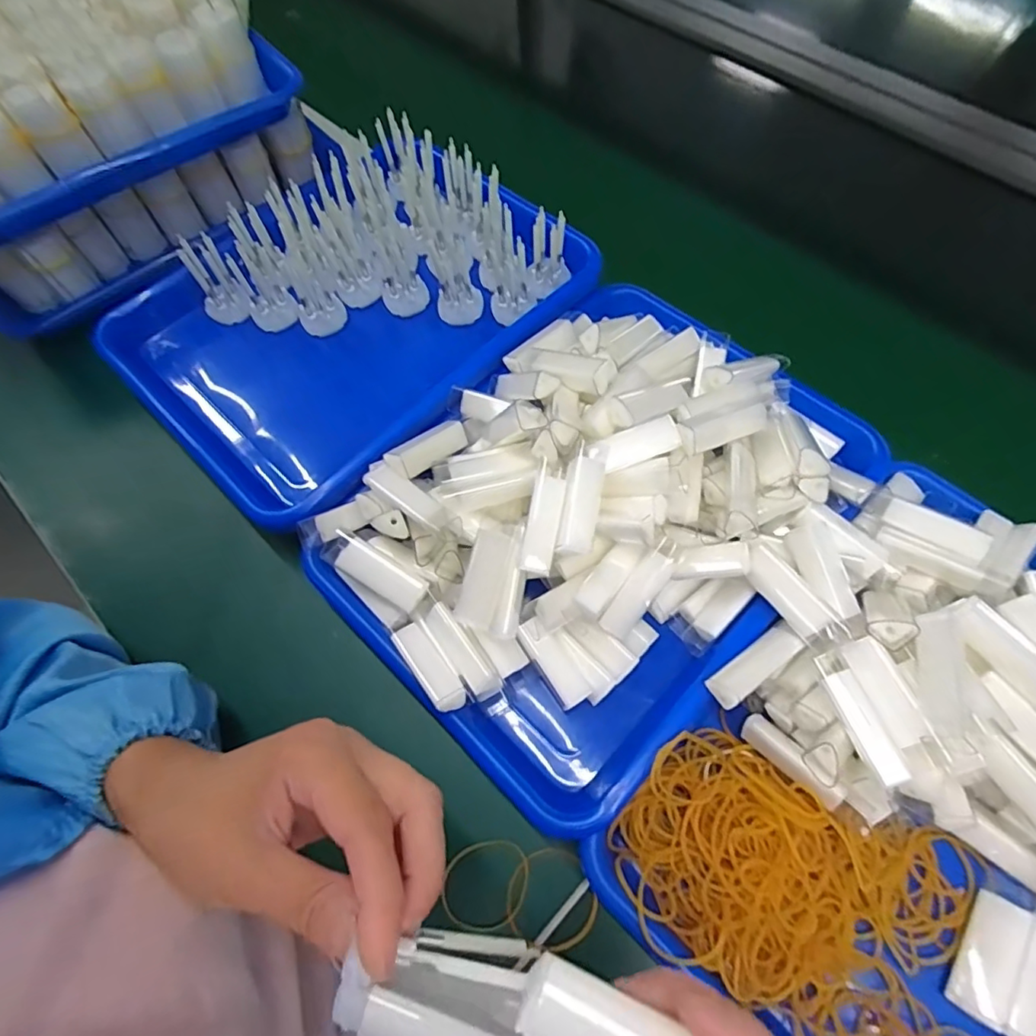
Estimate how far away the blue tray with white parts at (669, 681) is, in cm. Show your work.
Edges: (468, 756), (847, 410)
Actual size: about 31.9 cm
Size in the image = sqrt((847 - 468)^2 + (756 - 410)^2) = 513 px
Focal length: about 570 px
Distance = focal length * actual size / size in the image = 570 * 31.9 / 513 = 35.4 cm
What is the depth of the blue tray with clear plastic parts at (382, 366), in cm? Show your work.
Edges: (188, 454), (511, 190)
Actual size: about 32.3 cm
Size in the image = sqrt((511 - 188)^2 + (454 - 190)^2) = 417 px
Distance = focal length * actual size / size in the image = 570 * 32.3 / 417 = 44.2 cm
